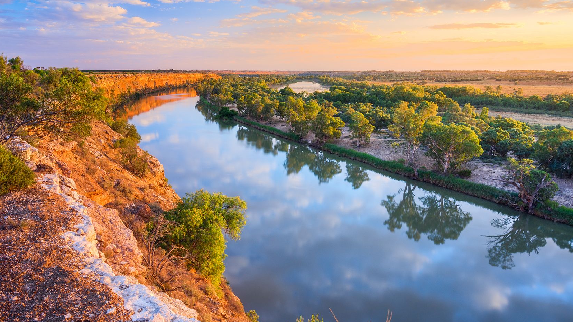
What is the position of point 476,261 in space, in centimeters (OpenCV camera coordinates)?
(1009, 548, 1884)

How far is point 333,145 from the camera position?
137 ft

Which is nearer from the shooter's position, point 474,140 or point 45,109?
point 45,109

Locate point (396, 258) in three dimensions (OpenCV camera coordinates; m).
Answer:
(5.70, 5.25, 18.12)

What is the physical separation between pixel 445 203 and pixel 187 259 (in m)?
21.9

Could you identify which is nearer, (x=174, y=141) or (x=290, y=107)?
(x=174, y=141)

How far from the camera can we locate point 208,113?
6839 cm

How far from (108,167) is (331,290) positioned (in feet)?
48.4

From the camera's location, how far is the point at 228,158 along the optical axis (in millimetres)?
36295

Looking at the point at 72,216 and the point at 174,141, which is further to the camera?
the point at 174,141

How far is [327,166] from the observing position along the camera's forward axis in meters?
36.6

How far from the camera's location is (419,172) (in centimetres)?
3120

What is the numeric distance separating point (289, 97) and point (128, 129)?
32.3 m

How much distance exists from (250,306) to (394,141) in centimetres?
2875

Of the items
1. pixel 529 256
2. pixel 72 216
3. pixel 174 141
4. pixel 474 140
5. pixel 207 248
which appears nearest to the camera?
pixel 72 216

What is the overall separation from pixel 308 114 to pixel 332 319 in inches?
1305

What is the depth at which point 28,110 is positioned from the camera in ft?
44.9

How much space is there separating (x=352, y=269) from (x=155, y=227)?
969 centimetres

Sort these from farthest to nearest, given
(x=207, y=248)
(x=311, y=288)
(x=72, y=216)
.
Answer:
(x=311, y=288)
(x=207, y=248)
(x=72, y=216)

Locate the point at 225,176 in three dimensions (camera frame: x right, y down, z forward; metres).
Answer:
(-5.66, 1.47, 30.17)

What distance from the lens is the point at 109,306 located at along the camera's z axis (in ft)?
20.8

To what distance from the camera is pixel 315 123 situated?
42763 millimetres

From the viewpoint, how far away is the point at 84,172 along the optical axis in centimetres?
1603
